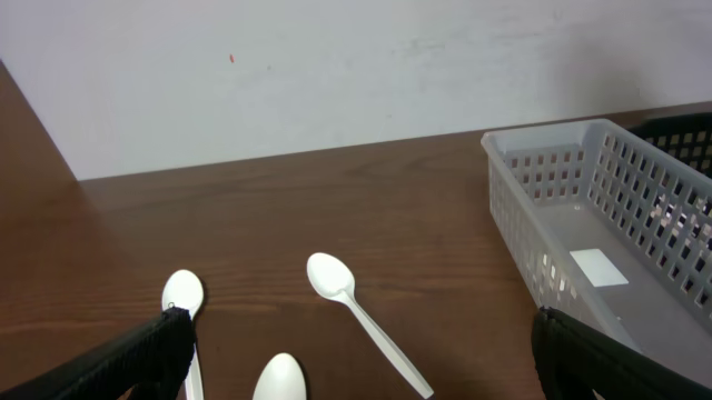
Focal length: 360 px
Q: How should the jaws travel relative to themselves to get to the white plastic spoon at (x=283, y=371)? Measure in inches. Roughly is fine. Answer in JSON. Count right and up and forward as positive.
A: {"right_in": -2, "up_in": -6, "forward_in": 4}
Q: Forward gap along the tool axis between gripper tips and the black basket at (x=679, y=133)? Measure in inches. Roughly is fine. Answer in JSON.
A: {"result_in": 11}
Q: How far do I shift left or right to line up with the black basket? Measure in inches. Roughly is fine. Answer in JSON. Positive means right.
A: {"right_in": 12}
